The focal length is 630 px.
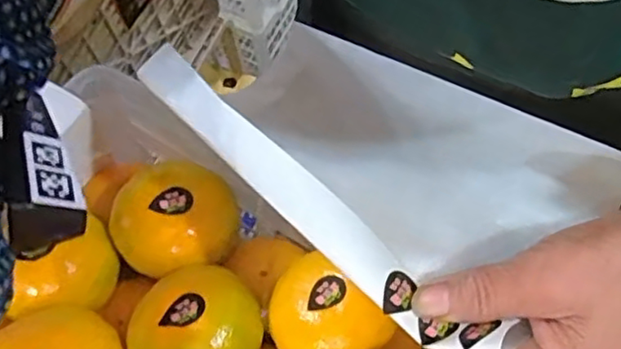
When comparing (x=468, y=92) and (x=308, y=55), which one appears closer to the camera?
(x=468, y=92)

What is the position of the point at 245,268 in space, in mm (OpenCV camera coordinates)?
(-37, 56, 381)

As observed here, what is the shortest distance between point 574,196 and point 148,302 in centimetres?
22.3

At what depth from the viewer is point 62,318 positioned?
1.100 feet

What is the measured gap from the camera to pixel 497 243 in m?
0.287

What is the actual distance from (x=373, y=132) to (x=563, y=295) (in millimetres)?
161

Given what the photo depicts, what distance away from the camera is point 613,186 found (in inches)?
11.28

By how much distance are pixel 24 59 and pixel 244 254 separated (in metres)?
0.162

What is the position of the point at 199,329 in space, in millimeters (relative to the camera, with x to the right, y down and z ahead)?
(-53, 76, 319)

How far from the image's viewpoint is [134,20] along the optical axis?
95.7cm

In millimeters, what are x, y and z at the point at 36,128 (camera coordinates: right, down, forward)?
(-118, -20, 296)

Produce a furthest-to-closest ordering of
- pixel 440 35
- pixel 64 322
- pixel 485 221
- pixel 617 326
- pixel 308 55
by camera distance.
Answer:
pixel 308 55 > pixel 64 322 > pixel 485 221 > pixel 440 35 > pixel 617 326

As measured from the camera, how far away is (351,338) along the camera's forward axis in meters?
0.326

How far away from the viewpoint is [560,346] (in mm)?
230

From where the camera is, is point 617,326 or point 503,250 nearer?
point 617,326

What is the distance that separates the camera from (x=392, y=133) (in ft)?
1.161

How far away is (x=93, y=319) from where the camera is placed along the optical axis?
0.340 meters

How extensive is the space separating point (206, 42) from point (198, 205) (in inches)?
33.71

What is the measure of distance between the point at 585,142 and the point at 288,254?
18.2 cm

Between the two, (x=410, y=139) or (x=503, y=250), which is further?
(x=410, y=139)

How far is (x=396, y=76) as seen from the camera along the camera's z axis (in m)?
0.370

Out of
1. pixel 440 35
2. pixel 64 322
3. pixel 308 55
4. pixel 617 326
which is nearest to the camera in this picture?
pixel 617 326

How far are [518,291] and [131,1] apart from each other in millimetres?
826
